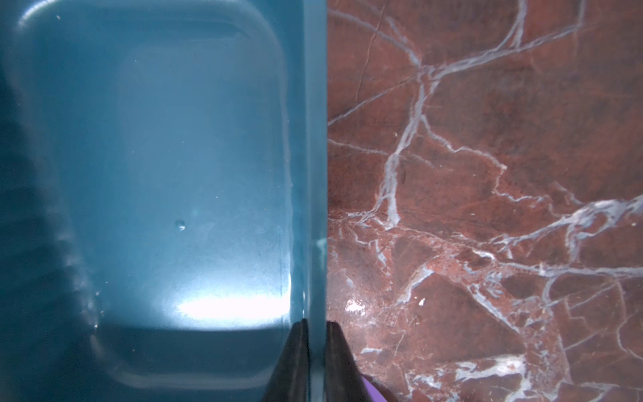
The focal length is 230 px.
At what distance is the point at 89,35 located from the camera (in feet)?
0.360

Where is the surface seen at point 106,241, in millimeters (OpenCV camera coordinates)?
(-125, 22, 136)

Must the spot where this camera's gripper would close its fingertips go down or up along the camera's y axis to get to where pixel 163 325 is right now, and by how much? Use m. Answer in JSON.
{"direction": "down", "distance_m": 0.026}

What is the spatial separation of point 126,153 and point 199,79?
0.185ft

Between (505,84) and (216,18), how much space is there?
151mm

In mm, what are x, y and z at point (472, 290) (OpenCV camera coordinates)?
(105, 55, 150)

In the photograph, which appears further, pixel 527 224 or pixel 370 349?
pixel 370 349

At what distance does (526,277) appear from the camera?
0.485ft

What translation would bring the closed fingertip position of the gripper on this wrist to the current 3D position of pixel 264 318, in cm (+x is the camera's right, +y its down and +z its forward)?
(-3.4, 2.1, 5.3)

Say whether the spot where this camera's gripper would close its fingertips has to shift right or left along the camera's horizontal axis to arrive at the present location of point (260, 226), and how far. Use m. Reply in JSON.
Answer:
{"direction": "left", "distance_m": 0.032}

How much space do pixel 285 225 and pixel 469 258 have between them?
0.119m

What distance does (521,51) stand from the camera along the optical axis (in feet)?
0.381

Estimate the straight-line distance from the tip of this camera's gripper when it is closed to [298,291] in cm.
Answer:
4.6

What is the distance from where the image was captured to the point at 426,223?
0.138 metres

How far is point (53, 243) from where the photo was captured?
0.423ft

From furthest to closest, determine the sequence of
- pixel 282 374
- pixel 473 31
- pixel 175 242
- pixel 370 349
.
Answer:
1. pixel 370 349
2. pixel 175 242
3. pixel 473 31
4. pixel 282 374

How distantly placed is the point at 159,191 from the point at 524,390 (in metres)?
0.287

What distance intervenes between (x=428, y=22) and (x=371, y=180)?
78 millimetres

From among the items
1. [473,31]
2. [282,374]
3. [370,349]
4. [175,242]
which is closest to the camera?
[282,374]

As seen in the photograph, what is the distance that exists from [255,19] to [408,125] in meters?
0.092

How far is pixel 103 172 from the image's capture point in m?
0.126

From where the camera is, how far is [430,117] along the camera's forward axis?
0.405ft

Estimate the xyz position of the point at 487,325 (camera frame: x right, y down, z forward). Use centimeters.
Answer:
(12.1, 8.0, 15.7)

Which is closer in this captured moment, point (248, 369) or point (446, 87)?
point (446, 87)

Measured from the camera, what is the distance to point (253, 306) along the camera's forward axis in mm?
146

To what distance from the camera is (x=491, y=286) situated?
0.150 m
